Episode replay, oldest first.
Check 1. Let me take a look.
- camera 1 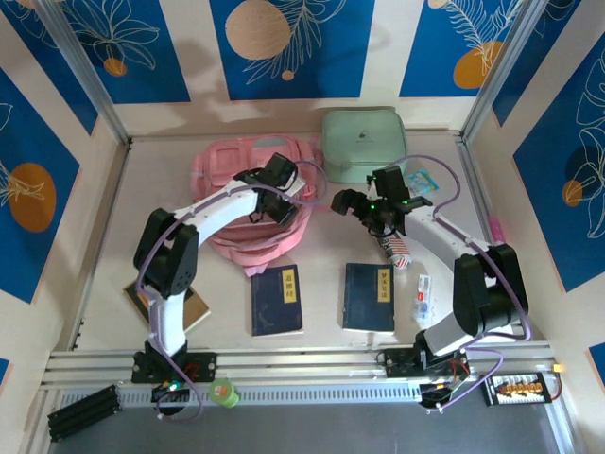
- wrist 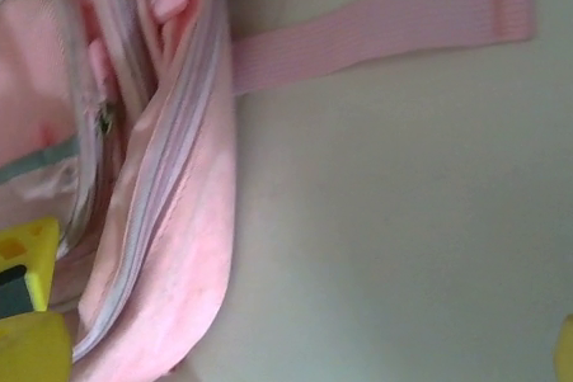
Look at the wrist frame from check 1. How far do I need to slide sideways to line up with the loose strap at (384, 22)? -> right 2.8 cm
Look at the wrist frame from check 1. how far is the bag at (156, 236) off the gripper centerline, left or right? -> left 6.3 cm
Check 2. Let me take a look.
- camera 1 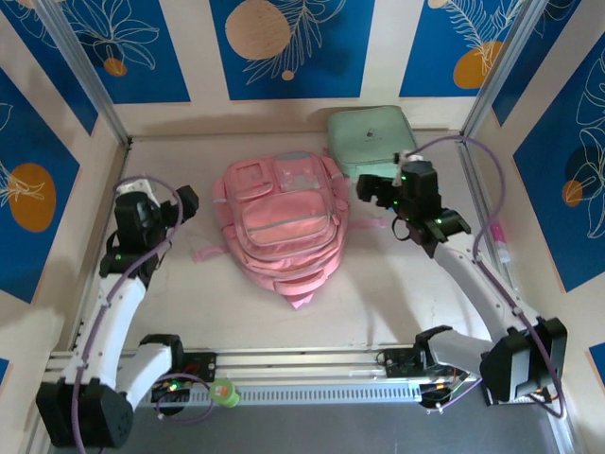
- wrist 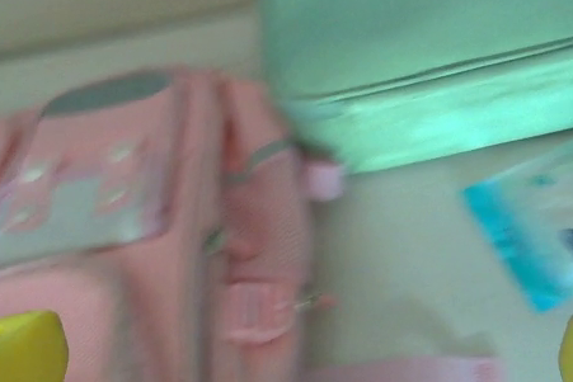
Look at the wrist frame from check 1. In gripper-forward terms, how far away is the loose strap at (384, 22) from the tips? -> 13.4 cm
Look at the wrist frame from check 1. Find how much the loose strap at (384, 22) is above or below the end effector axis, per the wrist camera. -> up 3.2 cm
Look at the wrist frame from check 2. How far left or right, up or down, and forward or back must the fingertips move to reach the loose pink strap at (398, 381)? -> right 5.3 cm, down 18.5 cm, forward 14.3 cm
